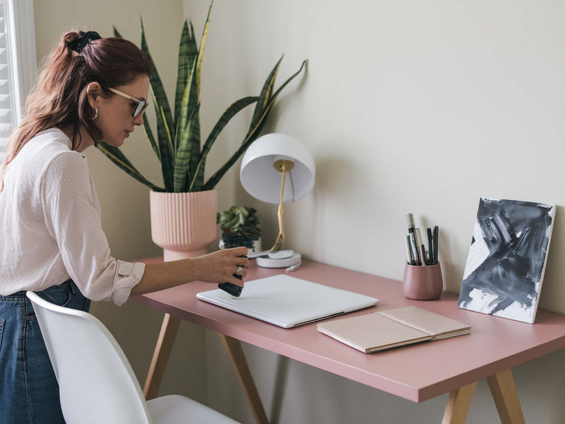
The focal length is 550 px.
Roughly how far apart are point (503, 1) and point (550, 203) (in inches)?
19.2

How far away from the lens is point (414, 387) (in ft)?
2.96

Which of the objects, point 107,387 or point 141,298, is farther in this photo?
point 141,298

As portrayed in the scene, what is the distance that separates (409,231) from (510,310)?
0.32 m

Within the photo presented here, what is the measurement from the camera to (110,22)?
2019 millimetres

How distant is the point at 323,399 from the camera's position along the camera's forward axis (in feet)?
6.13

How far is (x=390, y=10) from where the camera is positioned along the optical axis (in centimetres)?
154

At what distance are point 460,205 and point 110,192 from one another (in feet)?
4.22

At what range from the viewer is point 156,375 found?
182 centimetres

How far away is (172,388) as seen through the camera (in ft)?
7.54

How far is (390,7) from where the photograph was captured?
154 cm

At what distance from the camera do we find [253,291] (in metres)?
1.46

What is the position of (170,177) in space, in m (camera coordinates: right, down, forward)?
(-0.39, -0.12, 1.88)

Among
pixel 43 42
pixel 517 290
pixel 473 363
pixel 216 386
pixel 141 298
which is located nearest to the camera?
pixel 473 363

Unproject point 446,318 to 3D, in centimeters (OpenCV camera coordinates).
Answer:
(36, 24, 123)

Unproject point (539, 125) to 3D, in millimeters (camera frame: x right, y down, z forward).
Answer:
(591, -200, 1271)

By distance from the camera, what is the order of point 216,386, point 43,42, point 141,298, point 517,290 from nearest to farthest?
point 517,290, point 141,298, point 43,42, point 216,386

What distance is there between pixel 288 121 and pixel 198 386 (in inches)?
48.5

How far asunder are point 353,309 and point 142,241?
1142mm

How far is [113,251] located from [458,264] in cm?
128

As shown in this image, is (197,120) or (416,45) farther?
(197,120)

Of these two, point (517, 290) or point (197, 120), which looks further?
point (197, 120)

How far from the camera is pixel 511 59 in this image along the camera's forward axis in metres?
1.30
